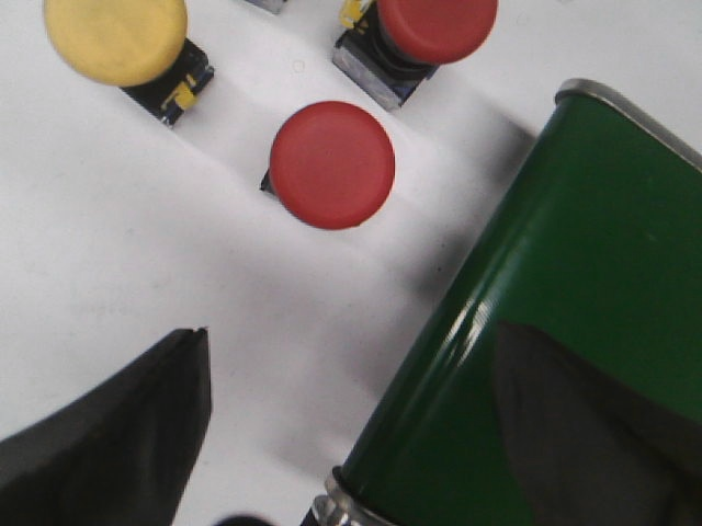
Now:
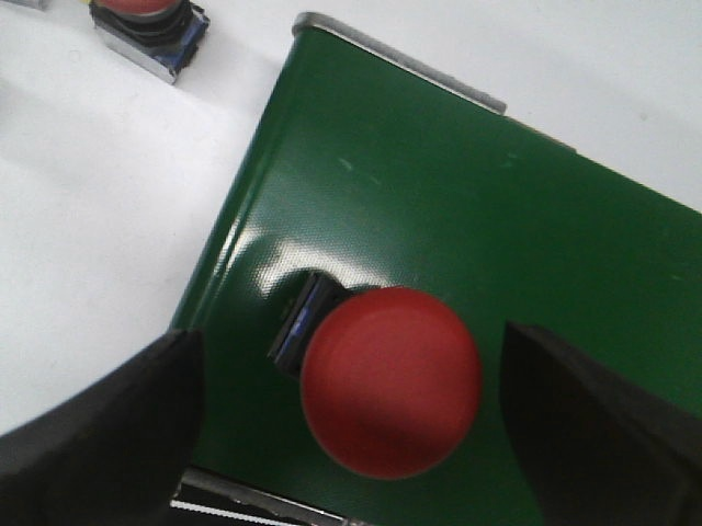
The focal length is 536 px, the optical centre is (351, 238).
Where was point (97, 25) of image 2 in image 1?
[341, 45]
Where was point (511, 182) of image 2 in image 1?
out of view
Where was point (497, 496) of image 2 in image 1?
out of view
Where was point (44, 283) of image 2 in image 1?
[236, 290]
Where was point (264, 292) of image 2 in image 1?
hidden
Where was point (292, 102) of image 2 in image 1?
[561, 173]
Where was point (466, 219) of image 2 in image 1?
out of view
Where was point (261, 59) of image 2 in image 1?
[476, 95]
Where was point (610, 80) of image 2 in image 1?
out of view
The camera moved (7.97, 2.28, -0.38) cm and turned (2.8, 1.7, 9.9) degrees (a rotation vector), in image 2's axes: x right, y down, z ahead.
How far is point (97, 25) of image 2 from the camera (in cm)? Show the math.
In image 1: (341, 45)
Lens distortion: small
With the camera's turn undone = (341, 45) rotated by (-2.8, -1.7, -9.9) degrees = (295, 80)
Parallax in x = 295 − 97 = 198 px
Pixels from centre = 295 − 351 = -56 px
Depth = (focal length × move right − pixels from centre × move ahead) / parallax = (536 × 7.97 − (-56) × (-0.38)) / 198 = (4271.92 − 21.28) / 198 = 4250.64 / 198 = 21.5 cm
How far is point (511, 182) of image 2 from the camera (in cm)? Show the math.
In image 1: out of view, so can't triangulate
Estimated depth ≈ 19.7 cm
